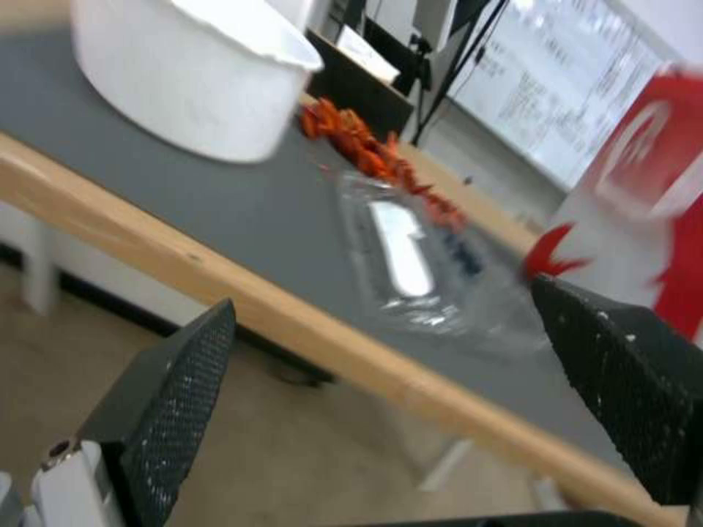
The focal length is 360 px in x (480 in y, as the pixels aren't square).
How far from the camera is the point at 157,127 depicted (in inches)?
11.40

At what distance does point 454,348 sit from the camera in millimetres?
326

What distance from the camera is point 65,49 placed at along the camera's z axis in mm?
315

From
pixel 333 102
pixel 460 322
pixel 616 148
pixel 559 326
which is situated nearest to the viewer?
pixel 559 326

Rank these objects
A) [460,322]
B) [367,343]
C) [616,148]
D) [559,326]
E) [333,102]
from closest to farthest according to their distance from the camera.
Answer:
[559,326], [367,343], [460,322], [616,148], [333,102]

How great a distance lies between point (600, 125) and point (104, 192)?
3103mm

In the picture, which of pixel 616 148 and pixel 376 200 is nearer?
pixel 376 200

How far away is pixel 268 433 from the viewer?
1.08 metres

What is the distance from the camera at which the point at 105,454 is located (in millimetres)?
67

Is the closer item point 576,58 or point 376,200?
point 376,200

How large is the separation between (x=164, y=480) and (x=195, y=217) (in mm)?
202

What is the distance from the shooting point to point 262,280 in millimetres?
250

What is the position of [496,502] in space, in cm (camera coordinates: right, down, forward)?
(57.4, 70.9, 140.4)

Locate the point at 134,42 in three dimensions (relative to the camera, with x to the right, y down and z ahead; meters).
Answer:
(-0.160, -0.123, 0.258)

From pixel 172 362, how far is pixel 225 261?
16.7 cm

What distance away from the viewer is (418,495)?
48.37 inches

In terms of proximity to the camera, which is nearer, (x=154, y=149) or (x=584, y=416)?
(x=154, y=149)

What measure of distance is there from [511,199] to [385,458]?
2.40 meters

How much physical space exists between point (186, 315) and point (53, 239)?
0.37 metres

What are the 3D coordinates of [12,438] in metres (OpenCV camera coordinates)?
(-0.750, 0.286, 0.773)

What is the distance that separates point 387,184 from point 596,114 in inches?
107.52

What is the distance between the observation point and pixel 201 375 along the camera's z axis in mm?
96

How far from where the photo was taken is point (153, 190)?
9.90 inches
